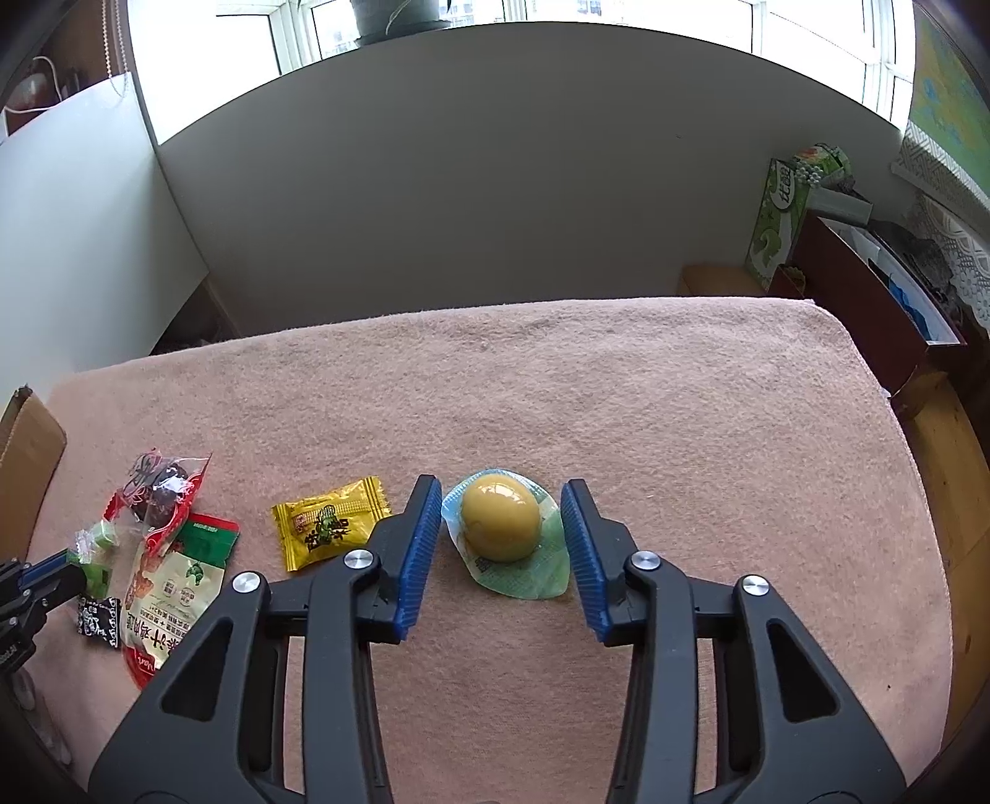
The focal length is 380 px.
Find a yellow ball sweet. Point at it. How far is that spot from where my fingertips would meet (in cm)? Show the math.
Where the fingertips would meet: at (500, 495), depth ≈ 12.9 cm
Yellow ball sweet: at (500, 512), depth ≈ 10.6 cm
Ahead = object depth - fingertip depth = 10.6 - 12.9 = -2.3 cm
Right of the fingertips ≈ 0.0 cm
Down from the fingertips ≈ -0.1 cm
Straight-line distance = √(ahead² + right² + down²) = √((-2.3)² + 0.0² + (-0.1)²) = 2.3 cm
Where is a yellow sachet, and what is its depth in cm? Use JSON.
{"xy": [325, 526], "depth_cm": 12.0}
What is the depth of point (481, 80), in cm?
40.5
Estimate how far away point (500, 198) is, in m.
0.55
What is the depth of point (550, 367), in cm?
16.8
